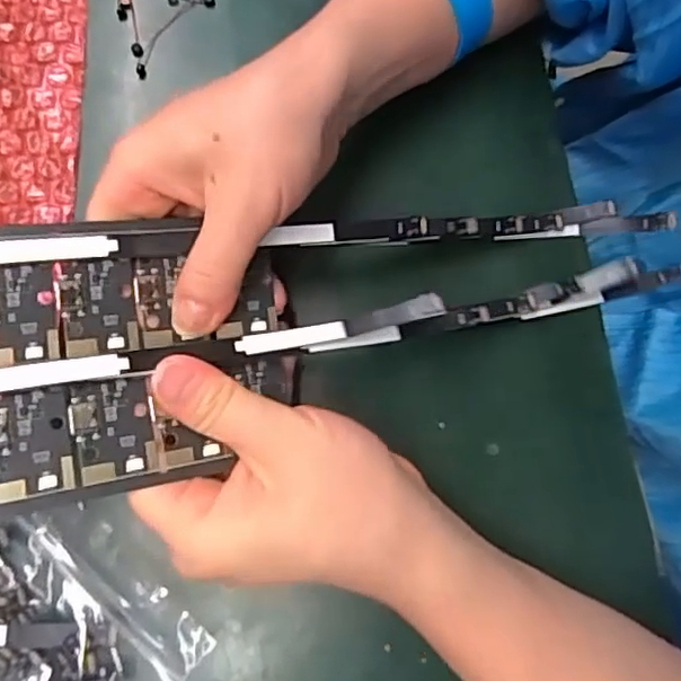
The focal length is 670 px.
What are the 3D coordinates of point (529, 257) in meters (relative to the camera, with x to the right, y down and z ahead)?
(0.077, -0.035, 0.274)

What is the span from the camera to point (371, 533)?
191 millimetres

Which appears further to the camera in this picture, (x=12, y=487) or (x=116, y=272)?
(x=116, y=272)

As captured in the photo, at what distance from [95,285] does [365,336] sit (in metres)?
0.090

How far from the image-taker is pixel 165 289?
20.9cm

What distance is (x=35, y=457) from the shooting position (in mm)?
183

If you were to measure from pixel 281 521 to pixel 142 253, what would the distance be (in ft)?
0.290

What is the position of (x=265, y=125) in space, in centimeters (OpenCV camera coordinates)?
(-2.2, -6.3, 19.0)

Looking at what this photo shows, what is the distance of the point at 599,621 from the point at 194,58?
0.260 meters

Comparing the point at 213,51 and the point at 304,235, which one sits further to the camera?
the point at 213,51

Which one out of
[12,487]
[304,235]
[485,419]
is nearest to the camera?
[12,487]

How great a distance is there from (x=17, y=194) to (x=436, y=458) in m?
0.192

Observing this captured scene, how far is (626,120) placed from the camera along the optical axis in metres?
0.283

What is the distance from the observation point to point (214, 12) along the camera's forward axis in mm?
280

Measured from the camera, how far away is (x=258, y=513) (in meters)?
0.188

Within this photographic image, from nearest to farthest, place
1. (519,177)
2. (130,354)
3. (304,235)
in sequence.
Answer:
(130,354), (304,235), (519,177)

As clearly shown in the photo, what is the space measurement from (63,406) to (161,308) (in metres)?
0.040

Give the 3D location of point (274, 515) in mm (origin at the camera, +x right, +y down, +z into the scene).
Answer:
(-18, 45, 187)

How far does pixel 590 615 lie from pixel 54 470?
0.549 ft

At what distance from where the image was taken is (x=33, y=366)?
7.37 inches

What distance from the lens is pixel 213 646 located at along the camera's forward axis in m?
0.236

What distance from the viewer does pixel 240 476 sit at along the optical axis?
198mm

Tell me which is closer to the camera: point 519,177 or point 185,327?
point 185,327
